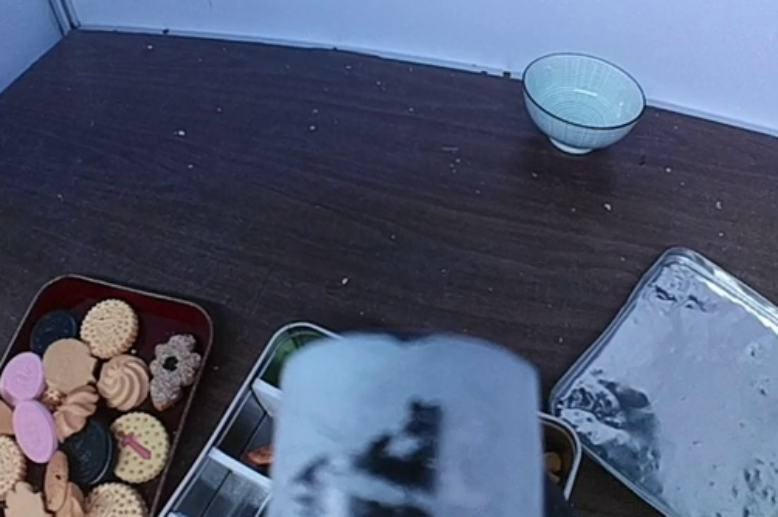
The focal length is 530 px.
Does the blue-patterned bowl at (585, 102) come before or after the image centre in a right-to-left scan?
Before

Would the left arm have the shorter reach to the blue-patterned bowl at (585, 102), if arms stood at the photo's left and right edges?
No

